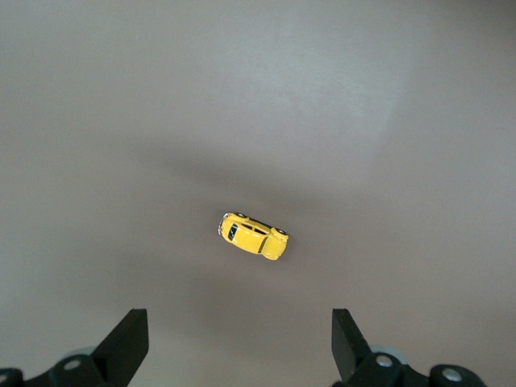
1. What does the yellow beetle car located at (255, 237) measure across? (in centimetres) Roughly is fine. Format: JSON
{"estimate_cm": 5}
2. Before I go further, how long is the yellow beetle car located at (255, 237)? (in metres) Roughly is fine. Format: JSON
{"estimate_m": 0.11}
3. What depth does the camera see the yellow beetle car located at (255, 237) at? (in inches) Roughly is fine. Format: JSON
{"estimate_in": 18}
